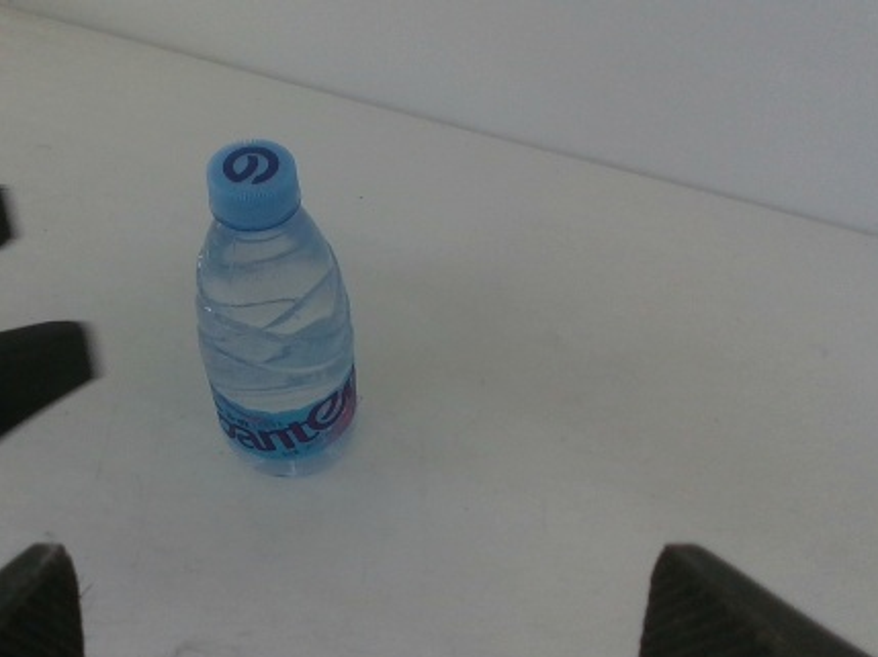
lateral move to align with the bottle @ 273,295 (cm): 2.1 left
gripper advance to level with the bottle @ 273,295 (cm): 22.2
